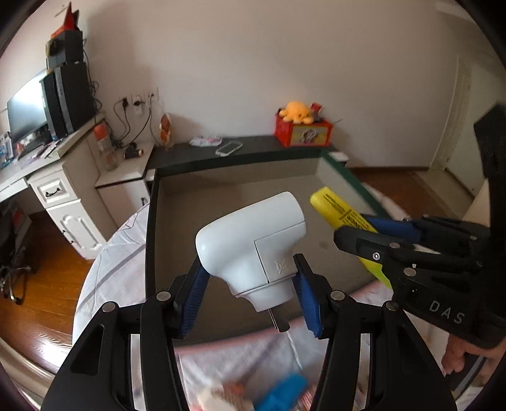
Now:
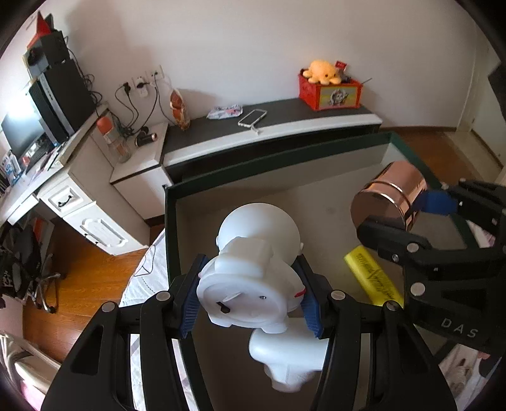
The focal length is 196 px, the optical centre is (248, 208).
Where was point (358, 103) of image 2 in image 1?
[328, 142]
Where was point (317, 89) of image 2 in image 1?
[290, 128]
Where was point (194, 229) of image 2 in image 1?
[168, 202]
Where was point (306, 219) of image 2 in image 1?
[246, 203]
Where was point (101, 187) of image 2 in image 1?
[86, 188]
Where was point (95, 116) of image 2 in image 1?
[93, 122]
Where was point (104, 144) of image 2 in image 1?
[96, 150]
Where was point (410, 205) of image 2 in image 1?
moved
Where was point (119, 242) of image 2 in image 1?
[93, 245]
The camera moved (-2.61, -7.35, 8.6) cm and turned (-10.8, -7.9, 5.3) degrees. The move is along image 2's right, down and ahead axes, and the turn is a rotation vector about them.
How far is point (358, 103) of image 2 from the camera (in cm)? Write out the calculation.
Match in image 1: (328, 142)
Lens distortion: too large to triangulate
Depth ≈ 89.1 cm
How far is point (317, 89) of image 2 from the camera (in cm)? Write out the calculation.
Match in image 1: (290, 128)
Lens distortion: too large to triangulate
Depth ≈ 80.7 cm
